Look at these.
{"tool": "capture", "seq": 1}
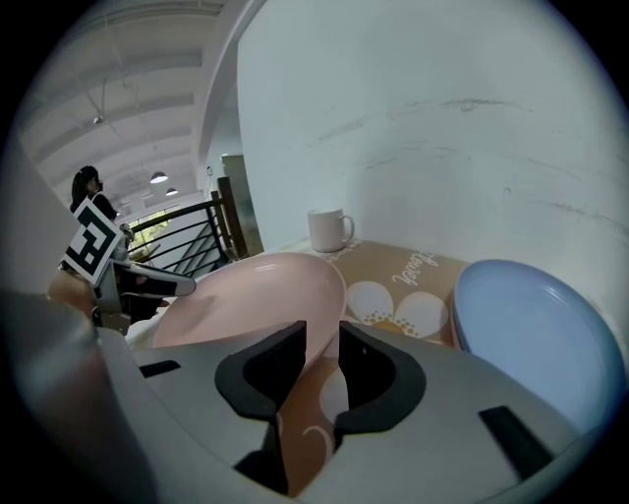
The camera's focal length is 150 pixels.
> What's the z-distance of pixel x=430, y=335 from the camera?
approximately 11.8 cm
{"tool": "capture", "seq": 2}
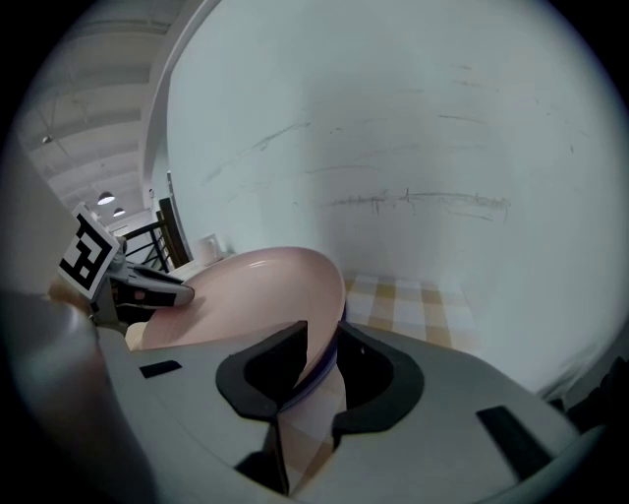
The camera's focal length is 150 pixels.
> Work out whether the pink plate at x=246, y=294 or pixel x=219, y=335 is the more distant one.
the pink plate at x=246, y=294
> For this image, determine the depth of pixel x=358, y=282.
approximately 25.5 cm
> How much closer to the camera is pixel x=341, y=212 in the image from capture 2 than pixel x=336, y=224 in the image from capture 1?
6.2 cm
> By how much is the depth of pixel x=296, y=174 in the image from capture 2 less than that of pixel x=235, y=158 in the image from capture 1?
318.2 cm
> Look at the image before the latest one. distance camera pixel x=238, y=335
approximately 14.6 cm
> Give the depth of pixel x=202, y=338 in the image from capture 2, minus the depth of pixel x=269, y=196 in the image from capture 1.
-52.0 cm
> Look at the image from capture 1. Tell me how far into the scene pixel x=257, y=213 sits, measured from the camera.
approximately 83.4 cm
